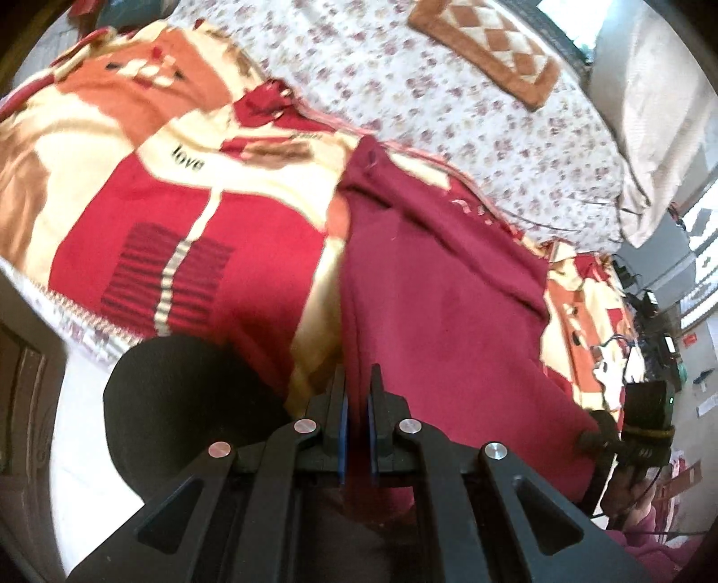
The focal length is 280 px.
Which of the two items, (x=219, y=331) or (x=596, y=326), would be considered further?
(x=596, y=326)

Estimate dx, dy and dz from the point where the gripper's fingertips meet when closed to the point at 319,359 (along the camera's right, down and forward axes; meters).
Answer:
(-0.032, 0.012, 0.087)

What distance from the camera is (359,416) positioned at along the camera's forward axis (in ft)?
0.325

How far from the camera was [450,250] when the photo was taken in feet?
1.126

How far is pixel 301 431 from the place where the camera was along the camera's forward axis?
76mm

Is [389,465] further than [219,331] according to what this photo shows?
No

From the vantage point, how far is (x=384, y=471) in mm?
65

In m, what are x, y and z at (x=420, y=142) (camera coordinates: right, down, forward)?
(0.134, -0.346, 0.520)

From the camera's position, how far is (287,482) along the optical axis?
0.055 m

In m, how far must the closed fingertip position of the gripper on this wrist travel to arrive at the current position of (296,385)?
0.092

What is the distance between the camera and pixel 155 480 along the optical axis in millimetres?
109

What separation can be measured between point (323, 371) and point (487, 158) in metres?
0.620

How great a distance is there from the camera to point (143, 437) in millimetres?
119

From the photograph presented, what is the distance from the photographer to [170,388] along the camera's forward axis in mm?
144

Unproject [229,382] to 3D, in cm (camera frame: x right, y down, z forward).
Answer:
(-8.9, 5.6, 17.0)

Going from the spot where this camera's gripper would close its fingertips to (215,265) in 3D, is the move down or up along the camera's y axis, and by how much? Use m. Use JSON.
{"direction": "up", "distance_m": 0.064}

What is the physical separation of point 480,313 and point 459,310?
37mm

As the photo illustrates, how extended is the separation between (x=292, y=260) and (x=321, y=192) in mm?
118

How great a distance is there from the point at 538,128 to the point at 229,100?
73.1cm

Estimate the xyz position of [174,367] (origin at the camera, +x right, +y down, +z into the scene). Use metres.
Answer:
(-0.124, 0.045, 0.152)

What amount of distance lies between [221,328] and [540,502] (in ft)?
0.666

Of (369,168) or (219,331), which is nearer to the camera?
(219,331)

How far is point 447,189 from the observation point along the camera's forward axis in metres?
0.552

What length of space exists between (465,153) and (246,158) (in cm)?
48.5

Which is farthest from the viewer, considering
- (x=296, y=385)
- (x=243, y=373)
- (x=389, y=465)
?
(x=296, y=385)

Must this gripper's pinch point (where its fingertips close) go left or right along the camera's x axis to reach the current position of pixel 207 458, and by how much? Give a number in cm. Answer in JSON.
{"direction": "left", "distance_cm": 4.2}

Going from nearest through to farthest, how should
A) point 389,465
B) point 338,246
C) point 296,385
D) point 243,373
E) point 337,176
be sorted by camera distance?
point 389,465, point 243,373, point 296,385, point 338,246, point 337,176
